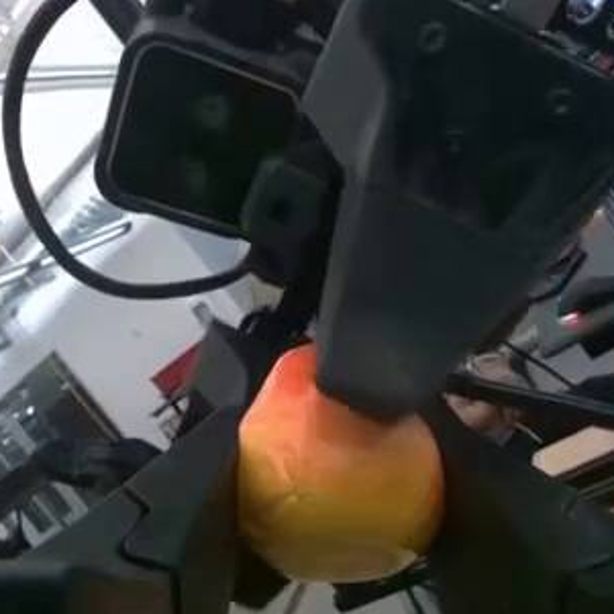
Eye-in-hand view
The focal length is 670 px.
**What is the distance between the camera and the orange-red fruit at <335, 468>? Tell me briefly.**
The orange-red fruit at <335, 468> sits about 3.2 in away.

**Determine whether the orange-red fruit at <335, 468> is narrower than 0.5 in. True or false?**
false

